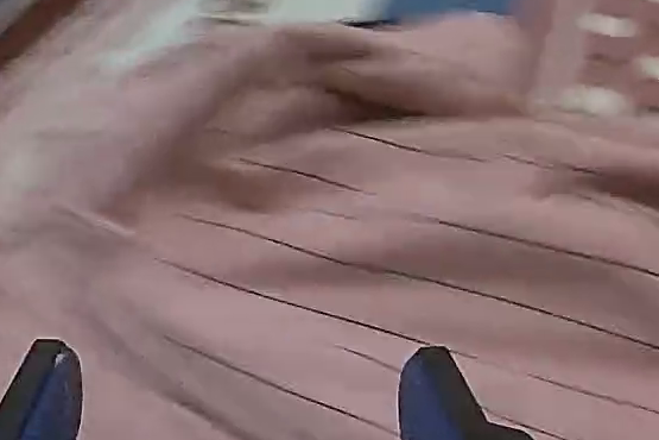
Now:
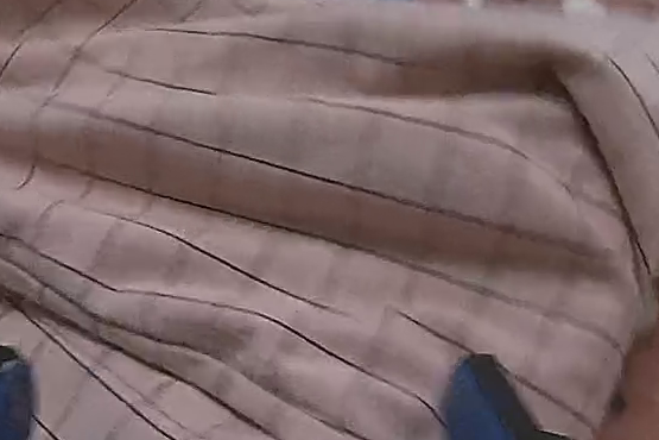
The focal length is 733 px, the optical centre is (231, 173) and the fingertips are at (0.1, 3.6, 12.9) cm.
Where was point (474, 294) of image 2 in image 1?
[593, 399]
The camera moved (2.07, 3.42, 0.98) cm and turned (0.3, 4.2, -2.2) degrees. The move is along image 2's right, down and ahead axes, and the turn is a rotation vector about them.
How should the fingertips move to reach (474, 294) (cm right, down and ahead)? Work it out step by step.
In image 1: (593, 399)
Lens distortion: too large to triangulate
Depth by eye ≈ 14.1 cm
Right of the camera ≈ 4.9 cm
Down from the camera ≈ 2.5 cm
Offset = (right, down, depth) - fingertips = (4.9, 2.5, 14.1) - (0.1, 3.6, 12.9) = (4.8, -1.1, 1.2) cm
If I closed now, would that point be between the fingertips? maybe
